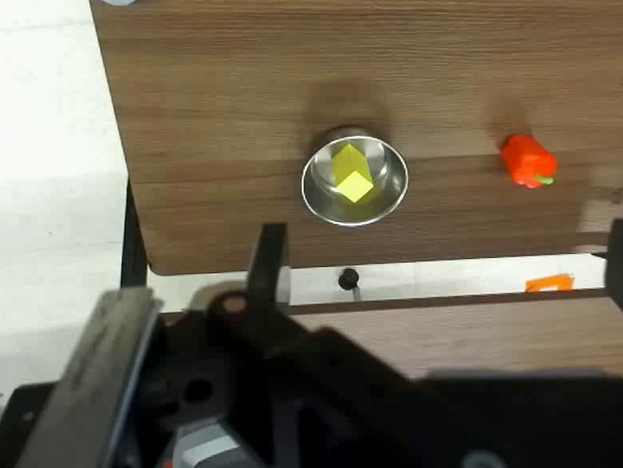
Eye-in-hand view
compared to the orange-red pepper at (527, 160), the bowl at (386, 175) is more to the left in this shot.
The side of the image the yellow block at (352, 173) must move toward to reach the orange-red pepper at (527, 160) is the right.
